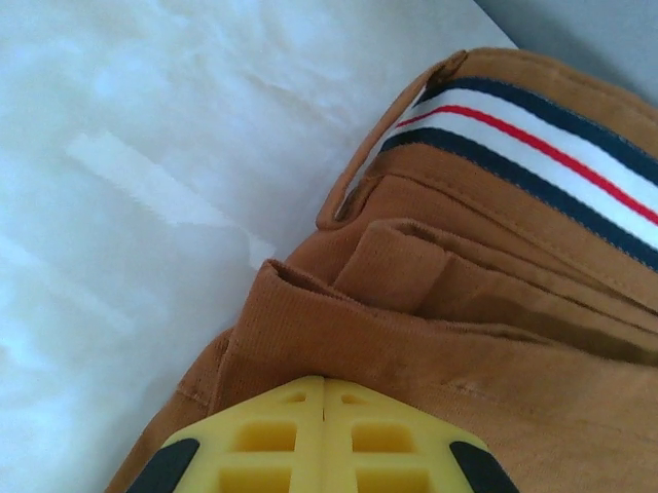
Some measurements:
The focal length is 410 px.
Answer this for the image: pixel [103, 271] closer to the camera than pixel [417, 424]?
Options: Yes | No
No
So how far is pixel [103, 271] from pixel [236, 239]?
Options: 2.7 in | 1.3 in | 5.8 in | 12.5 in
1.3 in
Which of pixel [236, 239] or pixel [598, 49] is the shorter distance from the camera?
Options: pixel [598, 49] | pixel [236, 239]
pixel [236, 239]
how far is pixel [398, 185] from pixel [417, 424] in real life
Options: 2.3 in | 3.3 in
2.3 in
